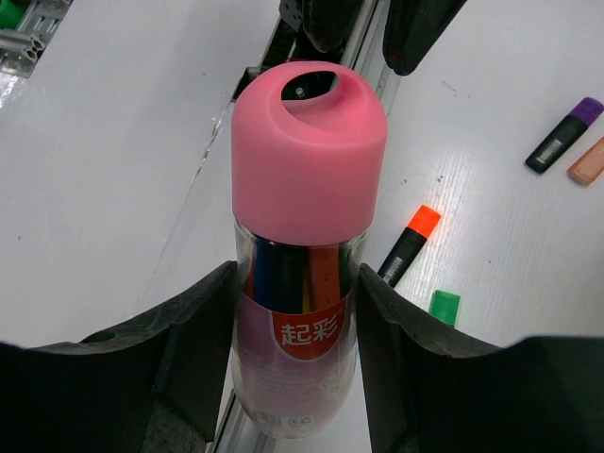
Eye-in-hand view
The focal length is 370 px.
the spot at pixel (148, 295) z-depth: 0.455 m
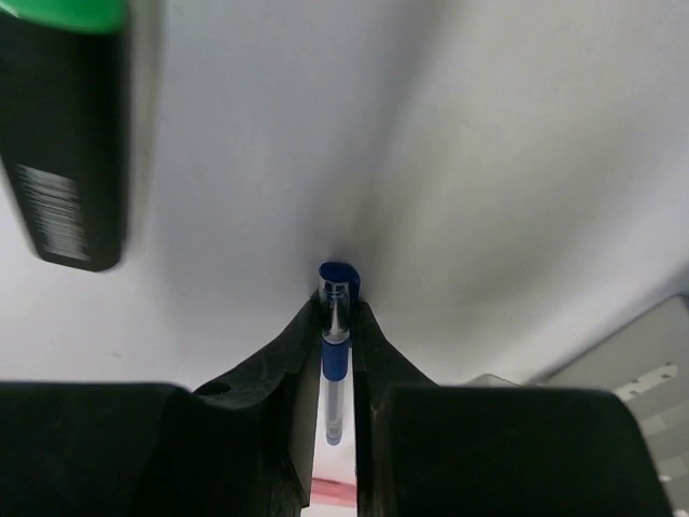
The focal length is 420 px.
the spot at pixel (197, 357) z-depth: 0.178 m
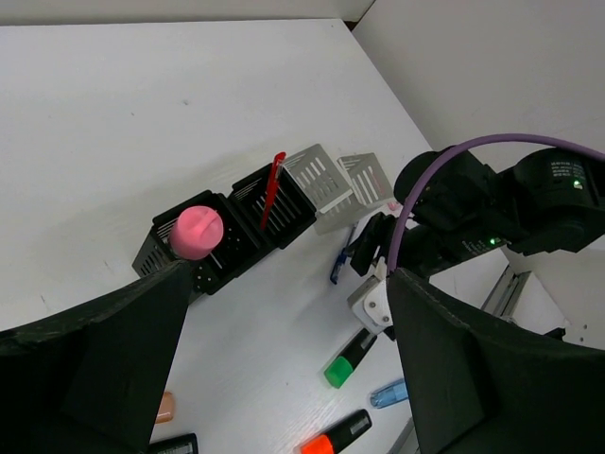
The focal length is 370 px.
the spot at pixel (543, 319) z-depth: 0.806 m
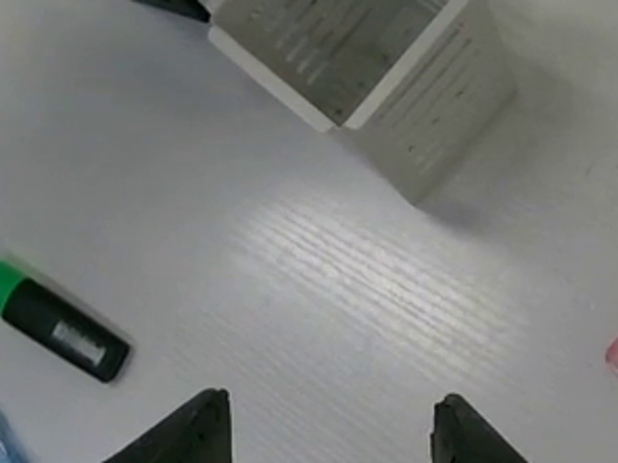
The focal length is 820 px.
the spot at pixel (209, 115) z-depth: 0.446 m
